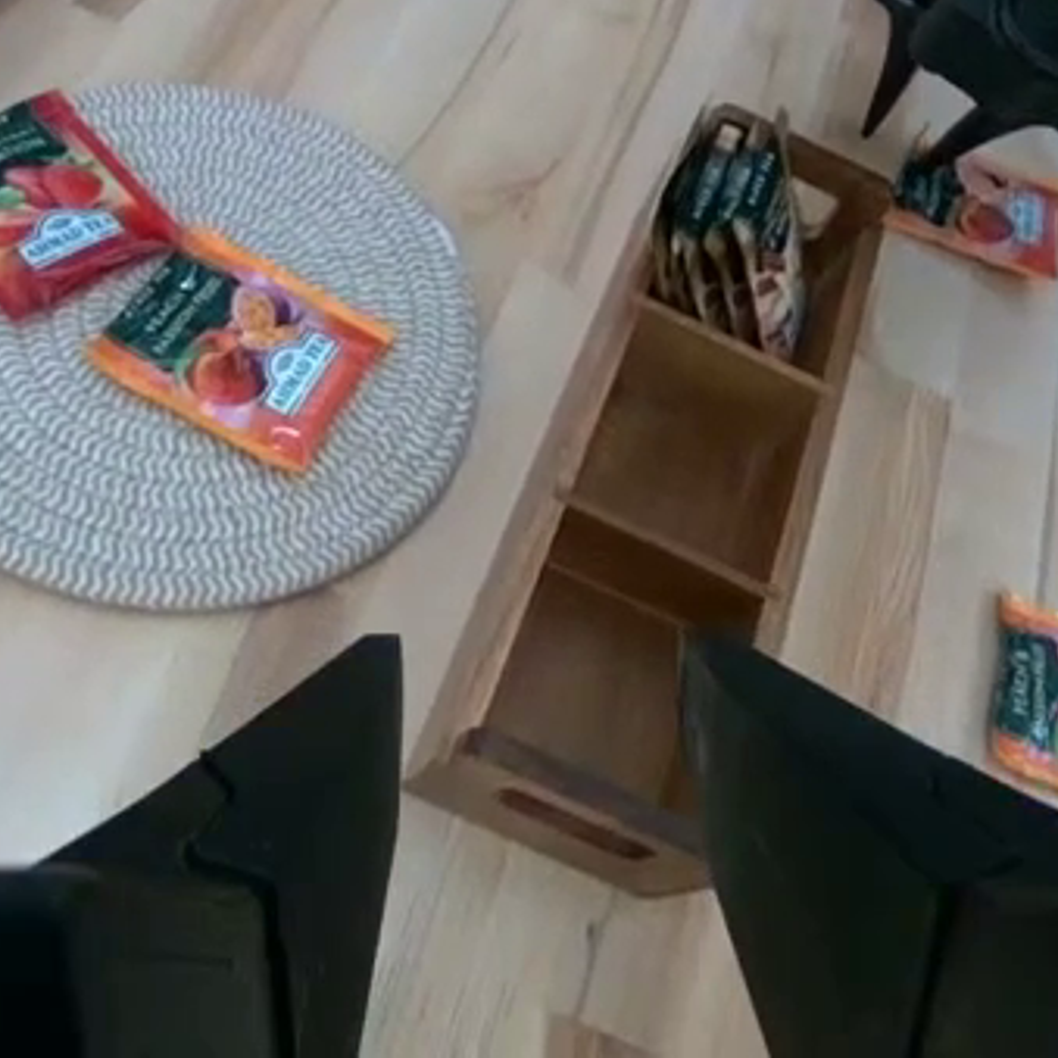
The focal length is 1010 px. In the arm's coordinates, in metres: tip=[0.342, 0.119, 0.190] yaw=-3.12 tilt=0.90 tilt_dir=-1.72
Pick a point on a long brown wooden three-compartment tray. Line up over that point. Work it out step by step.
Long brown wooden three-compartment tray: at (585, 694)
Spot straight below the gripper: (348, 931)
Error right in the image ≈ 0.066 m
Error up in the image ≈ 0.069 m
Image right, in the arm's axes = (cos(yaw), sin(yaw)) = (cos(-3.12), sin(-3.12)) = (-1.000, -0.022)
Image up, in the arm's axes = (-sin(yaw), cos(yaw)) = (0.022, -1.000)
Move = error right · image right + error up · image up = 0.066 · (-1.000, -0.022) + 0.069 · (0.022, -1.000) = (-0.064, -0.070) m
New position = tip + move = (0.342, 0.119) + (-0.064, -0.070) = (0.278, 0.049) m
Length of the move = √((-0.064)² + (-0.070)²) = 0.095 m
Lined up before moving (within 0.02 m)? 0.095 ≥ 0.02, so no
